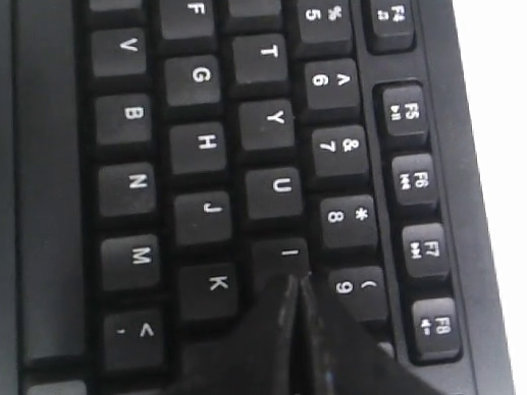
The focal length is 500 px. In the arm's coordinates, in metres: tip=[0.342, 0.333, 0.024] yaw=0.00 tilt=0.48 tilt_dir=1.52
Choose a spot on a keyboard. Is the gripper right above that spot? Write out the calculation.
Keyboard: pixel (227, 130)
Going straight down, the gripper lands at: (296, 331)
Error right in the picture ≈ -0.019 m
Error up in the picture ≈ 0.053 m
Picture right, in the arm's axes = (cos(yaw), sin(yaw)) = (cos(0.00), sin(0.00)) = (1.000, 0.000)
Picture up, in the arm's axes = (-sin(yaw), cos(yaw)) = (0.000, 1.000)
Move = error right · picture right + error up · picture up = -0.019 · (1.000, 0.000) + 0.053 · (0.000, 1.000) = (-0.019, 0.053) m
Target = tip + move = (0.342, 0.333) + (-0.019, 0.053) = (0.323, 0.386) m
Length of the move = √((-0.019)² + 0.053²) = 0.056 m
Lined up (within 0.02 m)? 0.056 ≥ 0.02, so no
